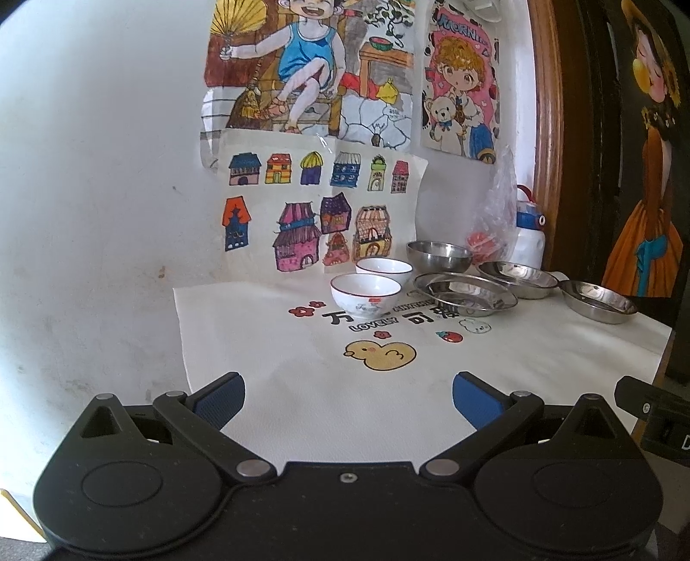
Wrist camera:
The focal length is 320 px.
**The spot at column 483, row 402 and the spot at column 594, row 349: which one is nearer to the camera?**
The spot at column 483, row 402, it seems.

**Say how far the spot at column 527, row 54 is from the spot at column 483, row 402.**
roughly 92.9 cm

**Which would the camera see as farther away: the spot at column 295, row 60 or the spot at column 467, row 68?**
The spot at column 467, row 68 is the more distant one.

